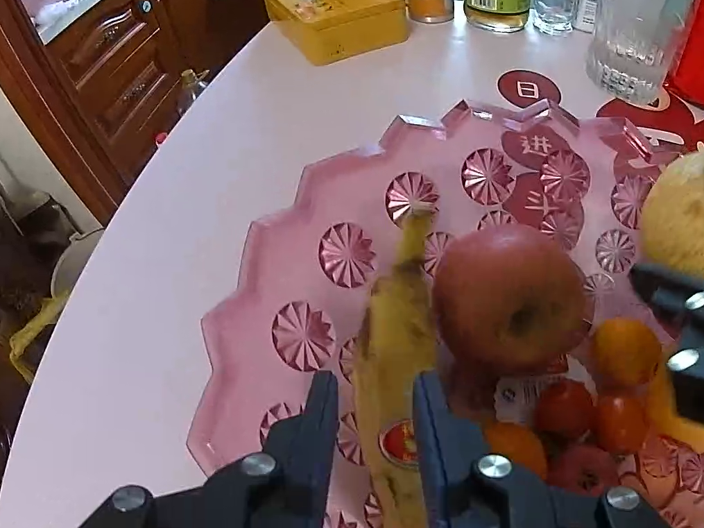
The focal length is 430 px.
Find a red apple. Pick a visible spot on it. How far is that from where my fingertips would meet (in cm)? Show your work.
Where the fingertips would meet: at (366, 389), depth ~ 13.1 cm
Red apple: at (508, 300), depth ~ 15.2 cm
Ahead = object depth - fingertip depth = 15.2 - 13.1 = 2.1 cm
Right of the fingertips ~ 5.2 cm
Down from the fingertips ~ -2.7 cm
Total distance = sqrt(ahead**2 + right**2 + down**2) = sqrt(2.1**2 + 5.2**2 + (-2.7)**2) = 6.2 cm
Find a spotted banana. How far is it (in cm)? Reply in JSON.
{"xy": [395, 335], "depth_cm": 15.4}
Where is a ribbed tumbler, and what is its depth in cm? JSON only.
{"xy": [626, 58], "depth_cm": 28.4}
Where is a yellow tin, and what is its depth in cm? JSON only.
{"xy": [335, 9], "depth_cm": 33.6}
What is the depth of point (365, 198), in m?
0.193
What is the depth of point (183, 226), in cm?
27.1
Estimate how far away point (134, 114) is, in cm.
108.0
